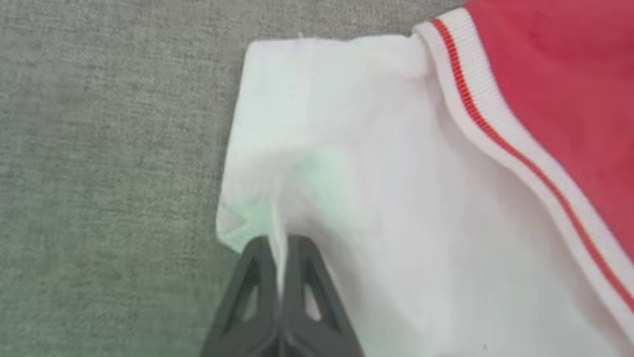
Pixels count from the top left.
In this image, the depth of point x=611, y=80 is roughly 0.161 meters.
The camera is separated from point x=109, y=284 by 0.115 meters.
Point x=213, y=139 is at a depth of 0.132 meters.
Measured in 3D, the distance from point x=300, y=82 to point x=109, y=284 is 0.069 meters.
